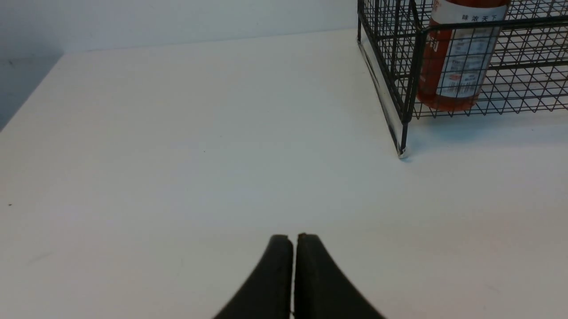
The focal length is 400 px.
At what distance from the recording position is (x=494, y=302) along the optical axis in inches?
10.25

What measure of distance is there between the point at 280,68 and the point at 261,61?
1.28 inches

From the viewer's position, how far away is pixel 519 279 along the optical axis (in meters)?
0.271

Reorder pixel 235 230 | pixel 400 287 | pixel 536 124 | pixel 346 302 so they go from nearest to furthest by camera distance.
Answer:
pixel 346 302
pixel 400 287
pixel 235 230
pixel 536 124

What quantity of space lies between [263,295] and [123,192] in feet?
1.028

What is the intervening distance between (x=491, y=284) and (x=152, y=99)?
39.4cm

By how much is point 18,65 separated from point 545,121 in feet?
2.262

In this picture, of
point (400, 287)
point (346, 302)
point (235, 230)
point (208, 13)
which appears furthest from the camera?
point (208, 13)

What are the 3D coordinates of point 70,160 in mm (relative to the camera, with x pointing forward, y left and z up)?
(401, 215, 4)

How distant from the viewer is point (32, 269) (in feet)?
0.998

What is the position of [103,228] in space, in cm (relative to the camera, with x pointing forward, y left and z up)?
(33.1, 15.0, -5.3)

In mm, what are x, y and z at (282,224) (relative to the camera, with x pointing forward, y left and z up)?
(321, 2, -49)

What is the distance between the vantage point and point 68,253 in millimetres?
314

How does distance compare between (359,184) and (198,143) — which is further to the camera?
(198,143)

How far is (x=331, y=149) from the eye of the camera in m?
0.387

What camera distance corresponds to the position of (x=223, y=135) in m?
0.414

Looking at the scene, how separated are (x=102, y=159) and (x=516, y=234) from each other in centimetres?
37.1

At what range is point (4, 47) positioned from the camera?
1.900 feet

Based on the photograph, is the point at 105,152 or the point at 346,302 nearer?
the point at 346,302

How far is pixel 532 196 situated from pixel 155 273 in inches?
11.87

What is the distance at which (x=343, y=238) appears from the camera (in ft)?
1.005

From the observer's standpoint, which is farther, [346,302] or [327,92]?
[327,92]

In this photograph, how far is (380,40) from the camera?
1.419 ft
